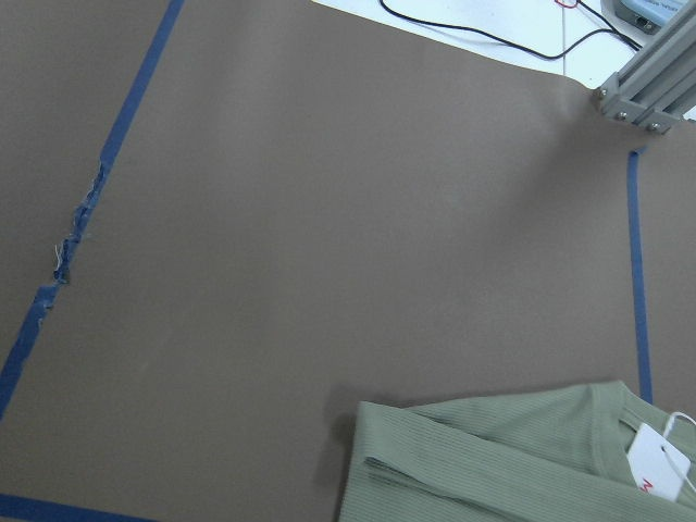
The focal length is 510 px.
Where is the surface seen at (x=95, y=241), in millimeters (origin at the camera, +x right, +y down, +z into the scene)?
(-155, -13, 309)

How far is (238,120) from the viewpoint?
14.37 inches

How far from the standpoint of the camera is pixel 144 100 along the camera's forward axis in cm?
35.4

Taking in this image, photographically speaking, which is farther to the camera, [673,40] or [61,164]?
[673,40]

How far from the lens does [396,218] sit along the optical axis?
1.193 ft

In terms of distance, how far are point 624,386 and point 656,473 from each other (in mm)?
58

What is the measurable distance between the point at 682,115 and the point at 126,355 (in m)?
0.474

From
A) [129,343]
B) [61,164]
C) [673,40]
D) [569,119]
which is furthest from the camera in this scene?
[569,119]

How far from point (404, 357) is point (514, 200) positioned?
0.524ft

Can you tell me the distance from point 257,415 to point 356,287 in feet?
0.336

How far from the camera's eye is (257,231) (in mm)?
335

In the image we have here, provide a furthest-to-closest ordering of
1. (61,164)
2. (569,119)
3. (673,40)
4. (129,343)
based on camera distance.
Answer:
(569,119) > (673,40) > (61,164) > (129,343)

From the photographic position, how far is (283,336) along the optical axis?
0.312 metres

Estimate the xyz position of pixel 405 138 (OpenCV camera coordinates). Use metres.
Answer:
(0.044, -0.097, 0.393)

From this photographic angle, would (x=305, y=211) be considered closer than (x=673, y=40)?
Yes

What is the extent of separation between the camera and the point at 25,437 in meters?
0.262

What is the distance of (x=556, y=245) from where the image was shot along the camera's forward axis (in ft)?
1.270

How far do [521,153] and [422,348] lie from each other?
0.192 metres

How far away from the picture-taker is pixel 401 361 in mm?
323

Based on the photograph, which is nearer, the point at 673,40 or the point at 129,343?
the point at 129,343

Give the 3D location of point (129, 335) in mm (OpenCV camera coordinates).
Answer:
(-126, 41, 293)

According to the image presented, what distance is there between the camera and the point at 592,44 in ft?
2.159

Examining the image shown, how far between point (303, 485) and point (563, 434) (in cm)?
17.2
